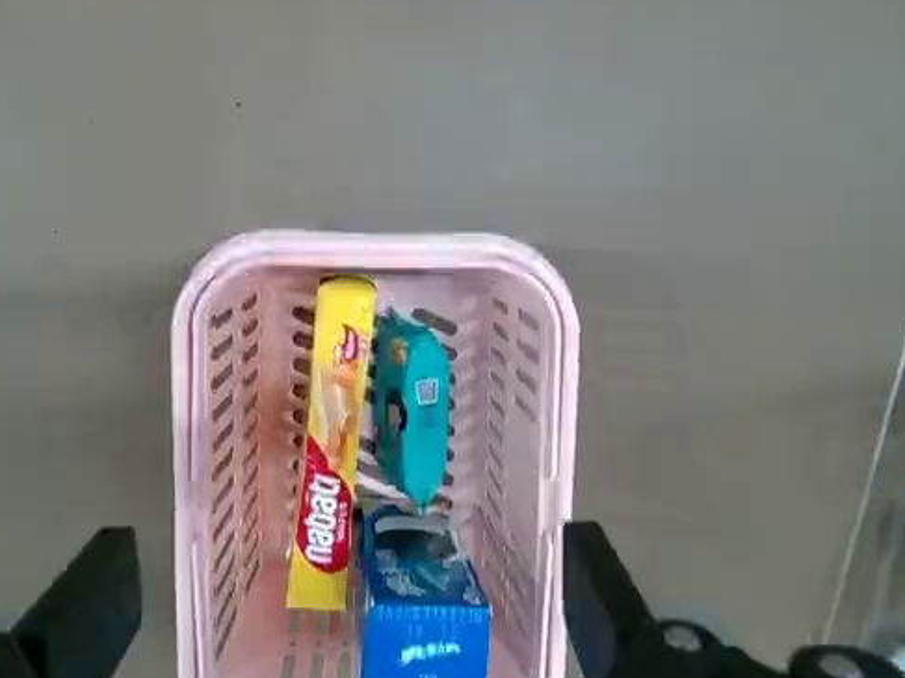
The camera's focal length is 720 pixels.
The gap between the jaw tips and the blue packet located at [424, 628] is about twenty-two centimetres.
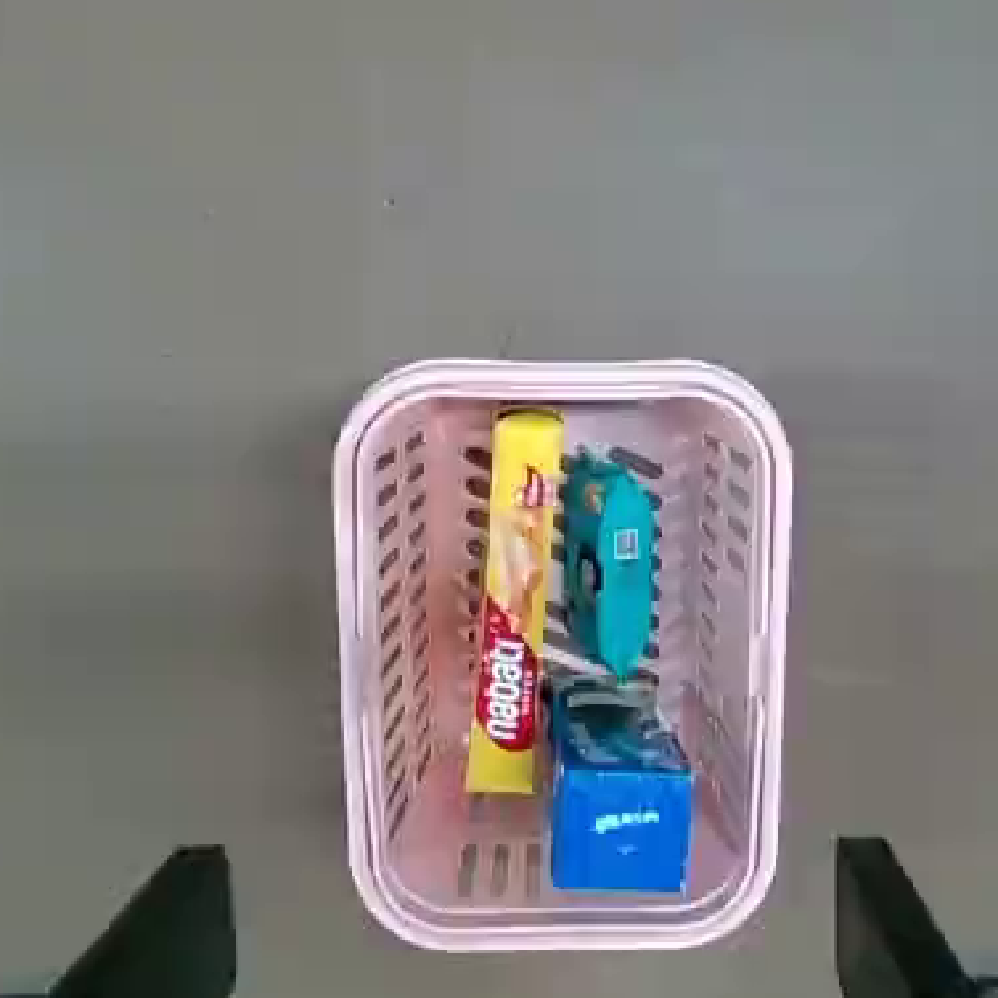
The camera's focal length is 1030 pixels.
The gap between the jaw tips and the pink basket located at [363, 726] is about thirty-three centimetres.
